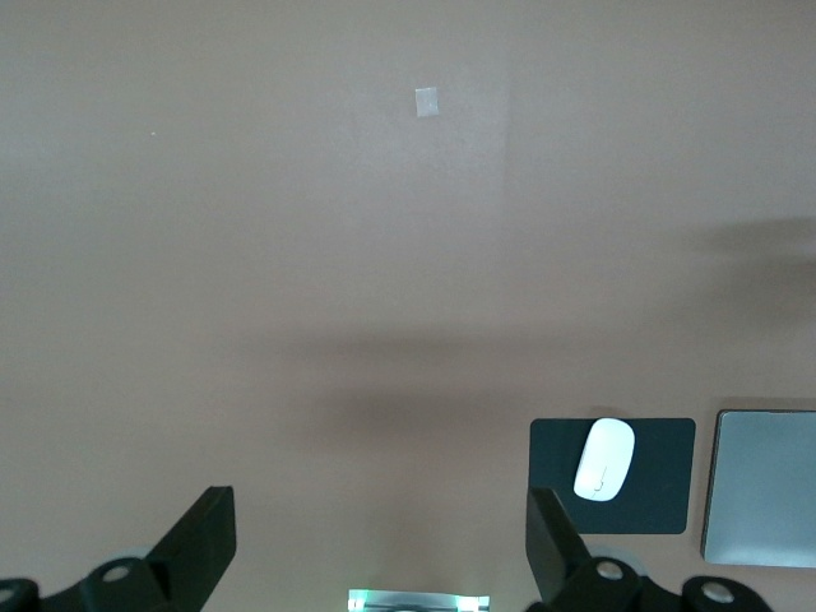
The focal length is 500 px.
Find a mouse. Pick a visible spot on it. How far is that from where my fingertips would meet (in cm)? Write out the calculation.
Where the fingertips would meet: pixel (380, 498), depth ≈ 16.4 cm
Mouse: pixel (607, 453), depth ≈ 61.1 cm
Forward = object depth - fingertip depth = 61.1 - 16.4 = 44.7 cm
Right of the fingertips ≈ 25.3 cm
Down from the fingertips ≈ 11.4 cm
Total distance = sqrt(forward^2 + right^2 + down^2) = sqrt(44.7^2 + 25.3^2 + 11.4^2) = 52.6 cm
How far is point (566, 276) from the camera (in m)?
0.59
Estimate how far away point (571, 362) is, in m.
0.61
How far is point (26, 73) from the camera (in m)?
0.57
